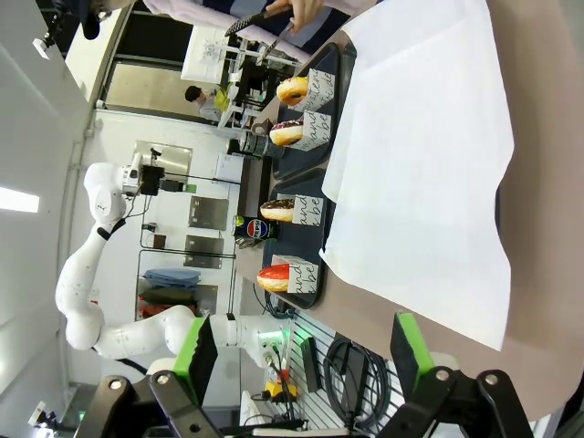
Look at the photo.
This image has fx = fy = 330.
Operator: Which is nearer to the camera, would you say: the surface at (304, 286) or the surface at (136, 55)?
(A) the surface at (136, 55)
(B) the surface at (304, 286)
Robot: (B)
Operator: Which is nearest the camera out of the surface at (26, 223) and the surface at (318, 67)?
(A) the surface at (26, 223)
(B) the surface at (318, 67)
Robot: (B)
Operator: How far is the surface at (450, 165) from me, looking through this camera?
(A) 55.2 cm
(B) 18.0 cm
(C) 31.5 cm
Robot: (C)
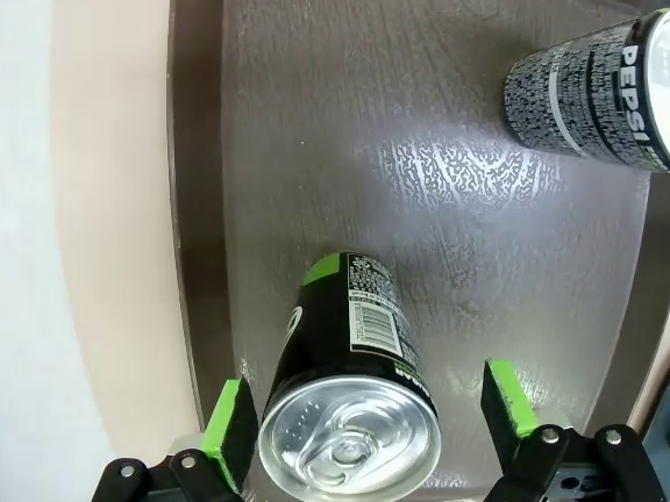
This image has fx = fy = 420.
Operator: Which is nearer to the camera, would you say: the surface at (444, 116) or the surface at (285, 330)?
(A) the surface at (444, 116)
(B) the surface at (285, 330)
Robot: (A)
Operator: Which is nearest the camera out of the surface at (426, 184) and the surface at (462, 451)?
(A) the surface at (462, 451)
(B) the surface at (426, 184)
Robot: (B)
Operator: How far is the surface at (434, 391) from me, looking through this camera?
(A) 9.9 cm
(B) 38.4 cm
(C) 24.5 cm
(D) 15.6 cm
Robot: (C)
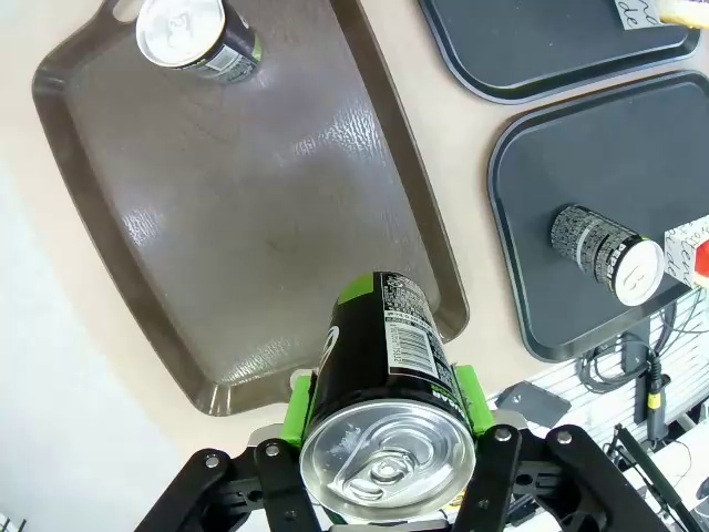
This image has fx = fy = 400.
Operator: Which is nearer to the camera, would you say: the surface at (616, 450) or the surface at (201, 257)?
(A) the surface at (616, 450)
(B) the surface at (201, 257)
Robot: (B)
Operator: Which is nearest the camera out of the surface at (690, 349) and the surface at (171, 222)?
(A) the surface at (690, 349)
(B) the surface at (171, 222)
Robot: (B)
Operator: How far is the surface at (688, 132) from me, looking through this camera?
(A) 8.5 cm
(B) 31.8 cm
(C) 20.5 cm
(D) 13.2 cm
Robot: (B)
